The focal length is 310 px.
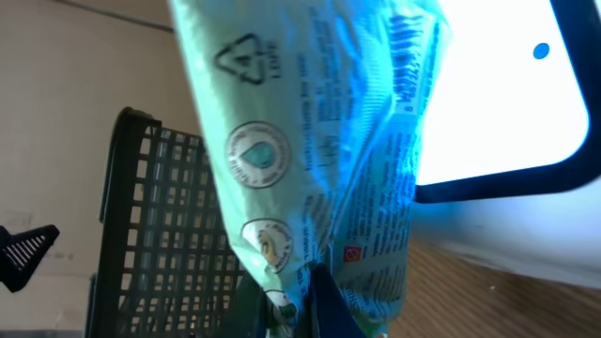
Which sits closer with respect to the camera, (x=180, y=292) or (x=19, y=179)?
(x=180, y=292)

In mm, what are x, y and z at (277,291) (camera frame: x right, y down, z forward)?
(-5, 30, 74)

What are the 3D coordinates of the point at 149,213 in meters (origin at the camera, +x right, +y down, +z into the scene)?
(-0.241, 0.075, 0.494)

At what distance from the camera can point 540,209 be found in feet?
0.21

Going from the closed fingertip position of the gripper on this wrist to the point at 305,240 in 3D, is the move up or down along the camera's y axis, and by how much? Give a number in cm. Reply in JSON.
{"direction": "up", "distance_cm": 1.7}

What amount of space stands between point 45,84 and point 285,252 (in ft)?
3.53

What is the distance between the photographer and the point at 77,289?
0.86 metres

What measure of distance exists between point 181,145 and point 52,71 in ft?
2.07

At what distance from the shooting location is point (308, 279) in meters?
0.08

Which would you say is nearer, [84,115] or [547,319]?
[547,319]

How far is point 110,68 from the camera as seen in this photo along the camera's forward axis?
0.89 metres

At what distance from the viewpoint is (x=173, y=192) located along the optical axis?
20.02 inches

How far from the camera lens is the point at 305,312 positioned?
0.08 metres

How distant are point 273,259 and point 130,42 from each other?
1.05m

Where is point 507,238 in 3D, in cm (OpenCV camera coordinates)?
(5.3, 1.8, 7.6)

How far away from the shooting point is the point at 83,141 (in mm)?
878

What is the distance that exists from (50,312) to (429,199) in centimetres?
111.6

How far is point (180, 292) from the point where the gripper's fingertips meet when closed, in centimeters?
49.4

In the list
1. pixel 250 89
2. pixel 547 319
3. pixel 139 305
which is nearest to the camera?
pixel 250 89

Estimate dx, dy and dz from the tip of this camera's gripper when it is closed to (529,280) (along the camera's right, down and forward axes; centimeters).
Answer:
(9.6, 1.2, 3.0)

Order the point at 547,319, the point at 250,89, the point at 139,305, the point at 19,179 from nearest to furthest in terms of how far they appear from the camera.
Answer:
1. the point at 250,89
2. the point at 547,319
3. the point at 139,305
4. the point at 19,179

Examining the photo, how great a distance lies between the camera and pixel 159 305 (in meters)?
0.50

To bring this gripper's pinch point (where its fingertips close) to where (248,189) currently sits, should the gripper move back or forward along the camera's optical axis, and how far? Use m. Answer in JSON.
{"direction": "back", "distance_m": 0.025}

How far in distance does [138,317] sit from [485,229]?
1.848 feet

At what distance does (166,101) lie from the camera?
0.94 m

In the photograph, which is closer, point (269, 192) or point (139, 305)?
point (269, 192)
